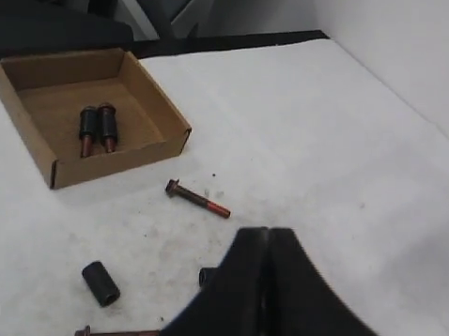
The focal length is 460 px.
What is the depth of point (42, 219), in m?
0.423
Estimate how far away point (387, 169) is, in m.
0.679
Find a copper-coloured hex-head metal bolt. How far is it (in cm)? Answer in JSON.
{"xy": [109, 137], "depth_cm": 50.6}
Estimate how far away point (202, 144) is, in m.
0.576
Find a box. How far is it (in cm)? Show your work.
Position in the image: (45, 90)
Edge pixels: (16, 128), (158, 88)
Size in the image = sqrt((158 - 16)^2 + (128 - 88)^2) = 148 px
Actual size ≈ 15.8 cm
Depth = focal length * actual size / size in the image = 460 * 15.8 / 148 = 49.1 cm
